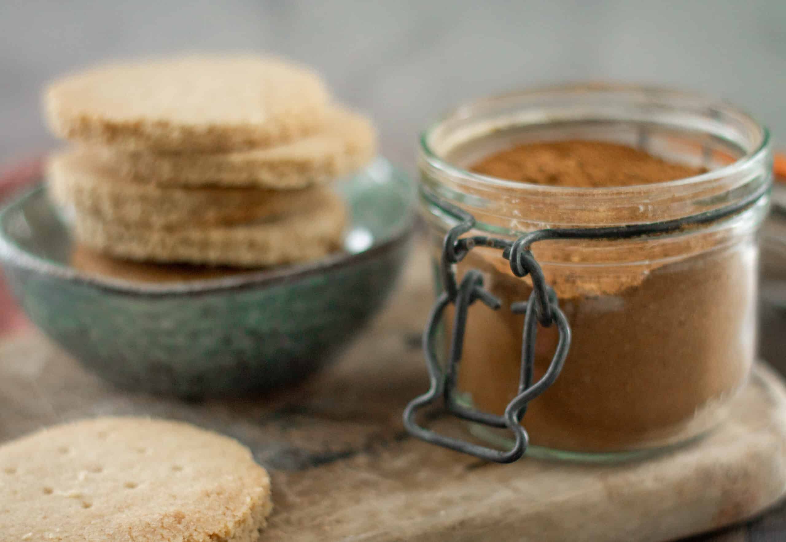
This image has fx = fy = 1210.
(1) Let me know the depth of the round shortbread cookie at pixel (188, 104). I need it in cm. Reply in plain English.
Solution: The round shortbread cookie at pixel (188, 104) appears at a camera distance of 31.5 centimetres.
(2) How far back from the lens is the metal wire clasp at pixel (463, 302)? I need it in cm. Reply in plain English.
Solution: Measured from the camera, the metal wire clasp at pixel (463, 302) is 27.8 centimetres away.
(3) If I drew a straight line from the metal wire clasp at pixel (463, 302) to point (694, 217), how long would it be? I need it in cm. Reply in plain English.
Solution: The Euclidean distance from the metal wire clasp at pixel (463, 302) to point (694, 217) measures 5.5 centimetres.
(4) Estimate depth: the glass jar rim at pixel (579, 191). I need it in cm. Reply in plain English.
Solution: The range from the camera to the glass jar rim at pixel (579, 191) is 26.2 centimetres.
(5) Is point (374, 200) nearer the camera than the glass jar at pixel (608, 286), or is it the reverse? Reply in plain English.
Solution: In this photo, of point (374, 200) and the glass jar at pixel (608, 286), the one closer to the camera is the glass jar at pixel (608, 286).
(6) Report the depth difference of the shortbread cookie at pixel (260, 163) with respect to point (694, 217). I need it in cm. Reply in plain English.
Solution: The distance from the camera to the shortbread cookie at pixel (260, 163) minus the distance to point (694, 217) comes out to 4.0 centimetres.
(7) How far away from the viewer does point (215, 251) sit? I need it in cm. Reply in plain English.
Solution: The camera is separated from point (215, 251) by 31.7 centimetres.
